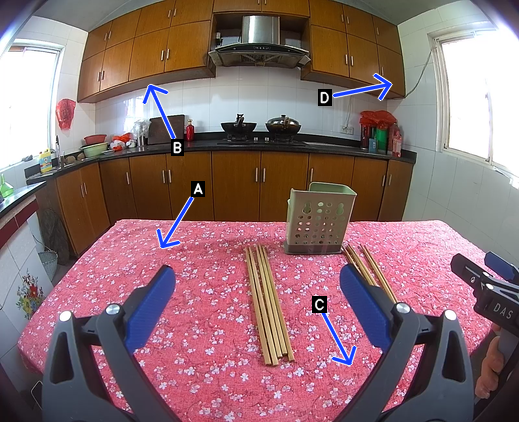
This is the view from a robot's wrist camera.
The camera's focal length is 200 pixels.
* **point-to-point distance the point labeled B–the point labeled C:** 2541 mm
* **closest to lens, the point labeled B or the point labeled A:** the point labeled A
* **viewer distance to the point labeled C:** 183 mm
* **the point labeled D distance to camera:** 1420 mm
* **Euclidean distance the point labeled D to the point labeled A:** 2340 mm
